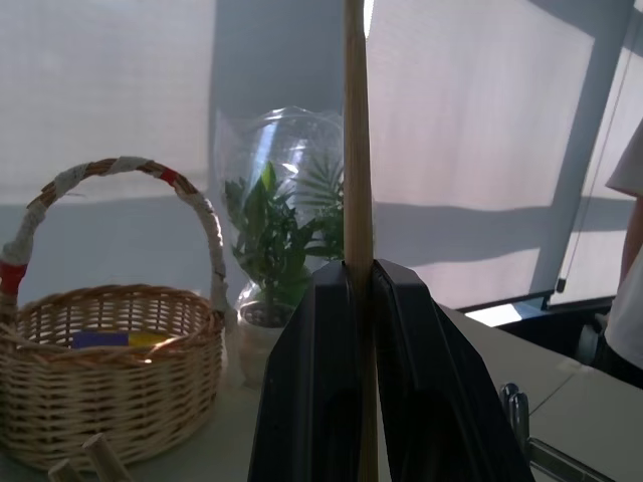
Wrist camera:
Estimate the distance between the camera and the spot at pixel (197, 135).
approximately 69.0 centimetres
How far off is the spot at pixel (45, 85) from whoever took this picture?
approximately 55.6 centimetres
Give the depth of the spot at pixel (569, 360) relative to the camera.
approximately 72.8 centimetres
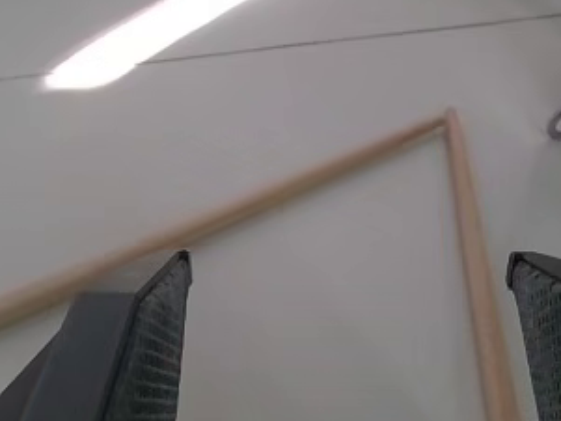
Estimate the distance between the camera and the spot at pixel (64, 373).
approximately 6.9 centimetres
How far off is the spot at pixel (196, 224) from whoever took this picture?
approximately 23.2 centimetres
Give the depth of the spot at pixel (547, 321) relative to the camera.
approximately 9.3 centimetres
